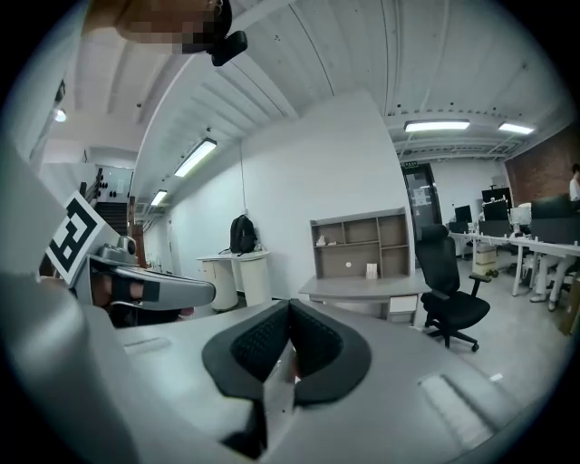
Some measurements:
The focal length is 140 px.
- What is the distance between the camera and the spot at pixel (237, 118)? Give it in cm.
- approximately 160.0 centimeters
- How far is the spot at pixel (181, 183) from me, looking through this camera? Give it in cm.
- approximately 303.8 centimeters
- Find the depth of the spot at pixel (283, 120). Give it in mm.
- approximately 1605 millimeters
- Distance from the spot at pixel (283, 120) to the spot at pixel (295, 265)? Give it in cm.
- approximately 196.1 centimeters
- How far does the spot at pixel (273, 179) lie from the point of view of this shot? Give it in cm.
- approximately 168.9 centimeters
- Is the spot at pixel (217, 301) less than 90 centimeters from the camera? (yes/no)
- no
